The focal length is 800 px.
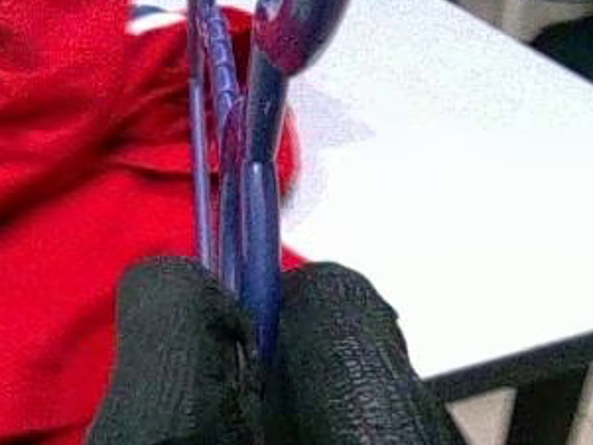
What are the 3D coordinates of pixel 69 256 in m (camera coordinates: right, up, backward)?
(-0.078, -0.012, -0.267)

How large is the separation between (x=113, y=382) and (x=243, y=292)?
21mm

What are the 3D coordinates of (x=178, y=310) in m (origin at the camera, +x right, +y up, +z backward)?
(-0.012, -0.008, -0.077)

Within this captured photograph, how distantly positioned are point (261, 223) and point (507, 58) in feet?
1.26

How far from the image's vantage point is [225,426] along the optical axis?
6.5 cm

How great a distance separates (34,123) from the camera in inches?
11.70

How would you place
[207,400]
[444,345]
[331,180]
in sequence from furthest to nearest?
[331,180] → [444,345] → [207,400]

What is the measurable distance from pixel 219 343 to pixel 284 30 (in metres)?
0.03

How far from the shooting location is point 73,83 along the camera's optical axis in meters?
0.30

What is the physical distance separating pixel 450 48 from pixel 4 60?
0.816 ft

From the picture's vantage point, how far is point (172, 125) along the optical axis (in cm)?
32.6

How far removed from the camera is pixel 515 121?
38.9cm

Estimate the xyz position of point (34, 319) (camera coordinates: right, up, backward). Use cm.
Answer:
(-8.2, -3.1, -24.2)

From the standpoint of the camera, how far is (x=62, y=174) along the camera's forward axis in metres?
0.29

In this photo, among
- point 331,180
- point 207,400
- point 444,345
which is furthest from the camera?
point 331,180

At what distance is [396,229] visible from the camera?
0.32m

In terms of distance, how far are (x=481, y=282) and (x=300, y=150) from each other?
0.345 feet

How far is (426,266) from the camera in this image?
0.30 meters

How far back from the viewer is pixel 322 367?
7.3 cm

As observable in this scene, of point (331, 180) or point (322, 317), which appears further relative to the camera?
point (331, 180)

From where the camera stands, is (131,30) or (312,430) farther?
(131,30)

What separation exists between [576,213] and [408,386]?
0.910 ft

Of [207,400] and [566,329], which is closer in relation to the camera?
[207,400]
